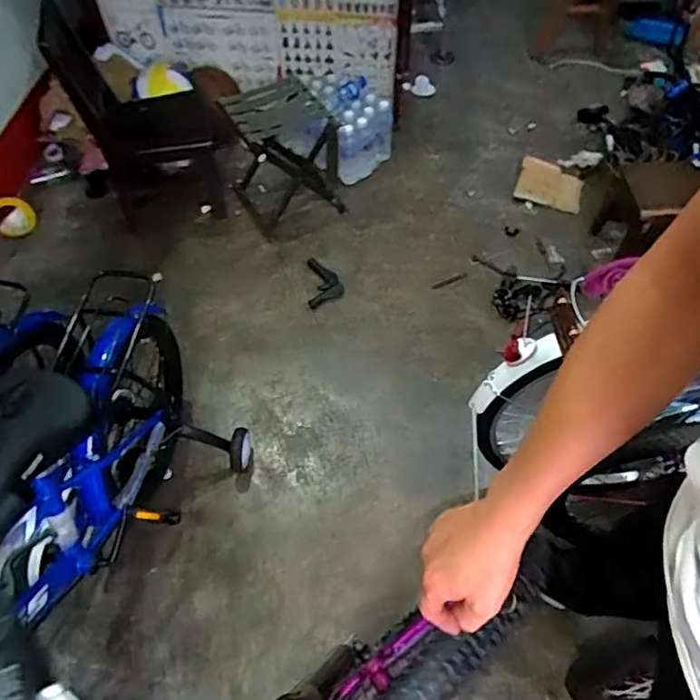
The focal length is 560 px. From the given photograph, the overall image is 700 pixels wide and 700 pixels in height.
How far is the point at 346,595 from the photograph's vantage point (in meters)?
1.27

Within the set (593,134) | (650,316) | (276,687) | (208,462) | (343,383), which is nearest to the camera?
(650,316)

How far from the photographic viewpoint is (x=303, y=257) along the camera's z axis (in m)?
1.81

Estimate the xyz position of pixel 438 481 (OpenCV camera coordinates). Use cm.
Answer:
(22.6, 33.7, 143.3)

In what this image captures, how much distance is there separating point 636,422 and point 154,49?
7.061 ft

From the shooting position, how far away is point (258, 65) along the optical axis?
2003 millimetres

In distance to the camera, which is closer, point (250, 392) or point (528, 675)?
point (528, 675)

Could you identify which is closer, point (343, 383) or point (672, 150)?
point (343, 383)

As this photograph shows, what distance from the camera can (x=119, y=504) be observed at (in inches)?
44.14

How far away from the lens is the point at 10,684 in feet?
0.88

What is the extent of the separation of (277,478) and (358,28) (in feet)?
4.95

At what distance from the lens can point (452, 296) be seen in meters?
1.73

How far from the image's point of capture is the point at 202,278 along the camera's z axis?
1.73 metres

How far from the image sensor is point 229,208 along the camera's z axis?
1.89 metres

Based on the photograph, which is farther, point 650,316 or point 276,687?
point 276,687

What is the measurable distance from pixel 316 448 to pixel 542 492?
3.392 ft

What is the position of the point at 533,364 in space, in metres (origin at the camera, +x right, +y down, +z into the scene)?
(0.326, 0.027, 0.997)

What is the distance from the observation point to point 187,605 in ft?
4.08

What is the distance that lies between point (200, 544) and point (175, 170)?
119.3 cm

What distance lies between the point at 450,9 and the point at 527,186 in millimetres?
953

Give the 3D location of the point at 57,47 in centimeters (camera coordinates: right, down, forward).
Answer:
(-76.4, -79.0, 146.5)

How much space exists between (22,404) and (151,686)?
65.2cm

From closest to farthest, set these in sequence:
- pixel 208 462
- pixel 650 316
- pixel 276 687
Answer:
pixel 650 316 < pixel 276 687 < pixel 208 462
